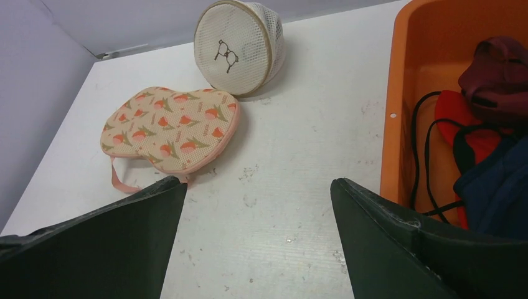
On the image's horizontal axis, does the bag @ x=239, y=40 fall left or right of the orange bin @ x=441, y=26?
Left
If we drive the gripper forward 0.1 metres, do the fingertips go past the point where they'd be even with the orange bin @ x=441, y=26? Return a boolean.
False
